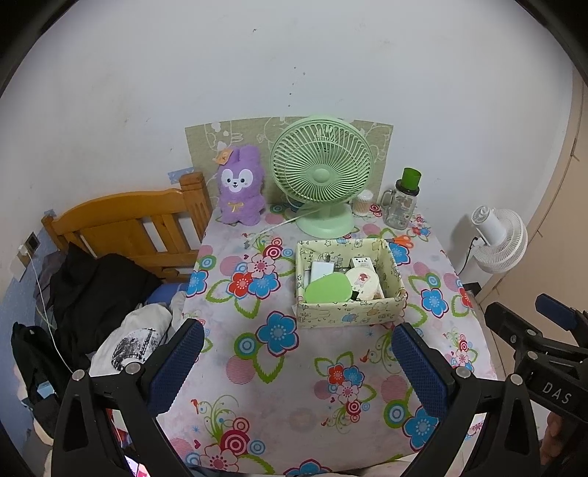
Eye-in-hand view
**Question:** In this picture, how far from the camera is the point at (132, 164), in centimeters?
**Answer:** 55.5 cm

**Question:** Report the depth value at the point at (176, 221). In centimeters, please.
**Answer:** 71.9 cm

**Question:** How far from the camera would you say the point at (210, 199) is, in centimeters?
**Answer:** 69.4 cm

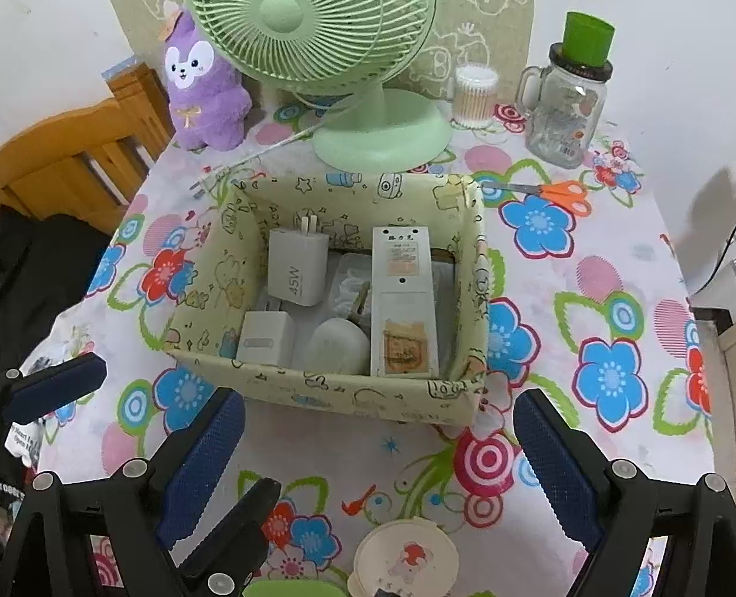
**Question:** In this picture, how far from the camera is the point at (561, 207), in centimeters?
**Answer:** 34.9 cm

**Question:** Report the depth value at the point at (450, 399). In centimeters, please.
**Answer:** 17.8 cm

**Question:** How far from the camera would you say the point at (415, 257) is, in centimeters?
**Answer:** 26.6 cm

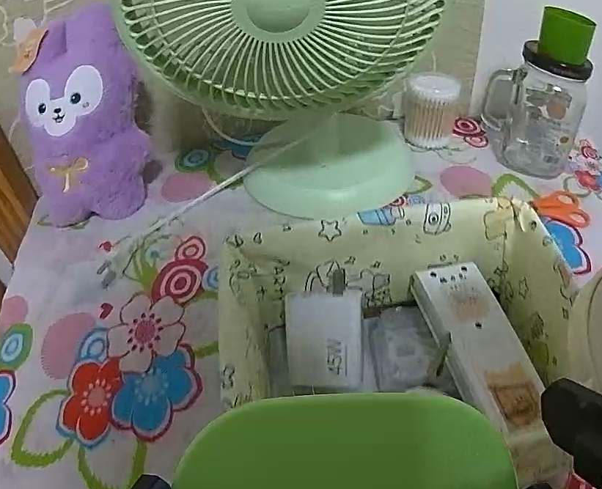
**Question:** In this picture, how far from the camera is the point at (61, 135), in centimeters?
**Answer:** 38.9 cm

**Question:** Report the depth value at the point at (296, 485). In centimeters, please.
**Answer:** 9.6 cm

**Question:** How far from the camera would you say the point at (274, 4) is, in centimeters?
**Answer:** 23.7 cm

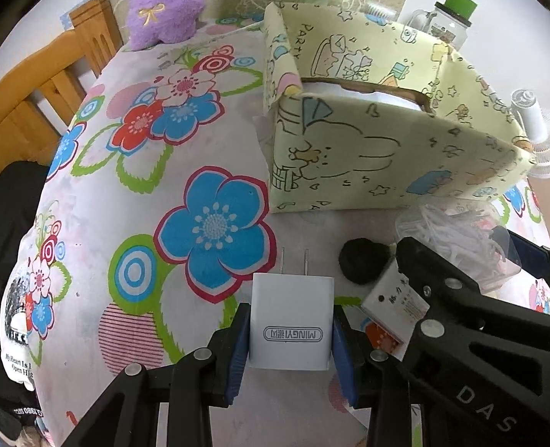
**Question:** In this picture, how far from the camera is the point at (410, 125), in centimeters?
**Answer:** 8.1 cm

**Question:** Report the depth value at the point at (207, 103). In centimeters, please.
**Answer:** 20.6 cm

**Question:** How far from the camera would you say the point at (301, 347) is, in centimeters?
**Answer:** 9.4 cm

